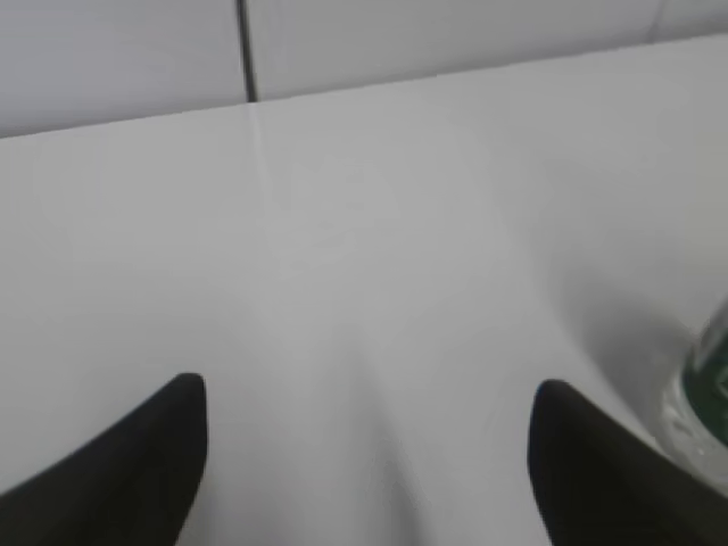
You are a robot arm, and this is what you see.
As seen in the photo, which lies farther from the camera: the bottle at pixel 703,388 or the spot at pixel 703,49? Reply in plain English. -> Farther: the spot at pixel 703,49
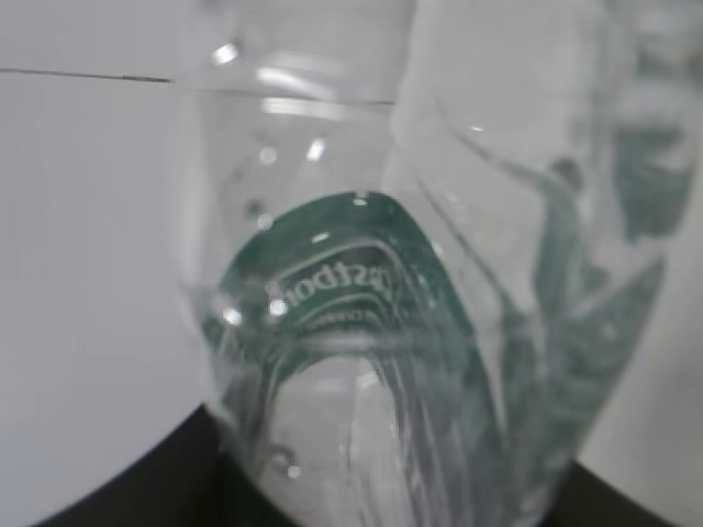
As seen in the photo, which lies farther from the camera: the spot at pixel 255,483 or the spot at pixel 692,295? Reply in plain English. -> Farther: the spot at pixel 692,295
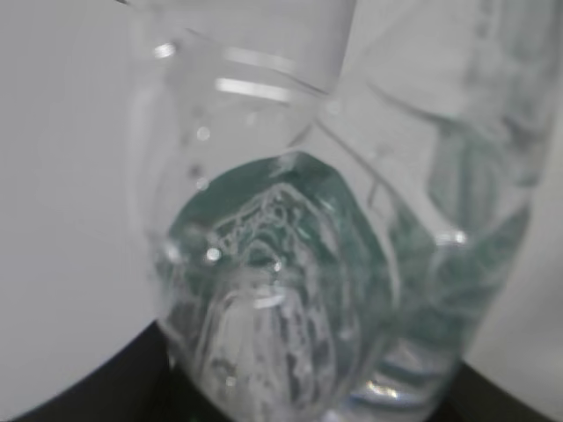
As seen in the photo, which lies farther from the camera: the spot at pixel 32,47 or the spot at pixel 512,393? Reply in plain English. -> Farther: the spot at pixel 32,47
